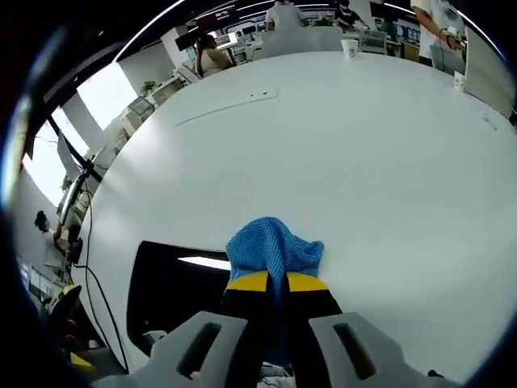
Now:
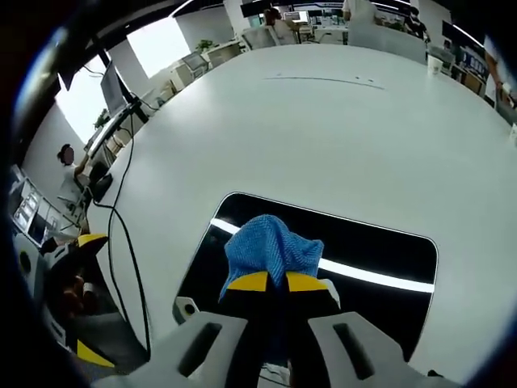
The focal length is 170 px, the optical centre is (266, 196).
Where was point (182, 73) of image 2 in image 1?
[133, 120]
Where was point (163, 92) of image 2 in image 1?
[119, 142]
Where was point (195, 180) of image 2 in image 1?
[131, 233]
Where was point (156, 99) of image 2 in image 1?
[113, 150]
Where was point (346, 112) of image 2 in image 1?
[239, 137]
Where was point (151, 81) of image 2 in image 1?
[105, 133]
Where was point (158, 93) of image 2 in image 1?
[114, 144]
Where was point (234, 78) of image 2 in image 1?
[163, 125]
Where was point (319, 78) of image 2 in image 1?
[226, 107]
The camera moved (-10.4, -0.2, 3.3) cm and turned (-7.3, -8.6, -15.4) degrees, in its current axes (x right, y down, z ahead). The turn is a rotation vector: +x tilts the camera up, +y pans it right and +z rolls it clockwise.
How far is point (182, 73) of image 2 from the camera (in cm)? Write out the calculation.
In image 1: (133, 120)
Lens distortion: too large to triangulate
Depth: about 267.7 cm
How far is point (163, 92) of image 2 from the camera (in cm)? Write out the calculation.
In image 1: (119, 142)
Lens distortion: too large to triangulate
Depth: about 307.6 cm
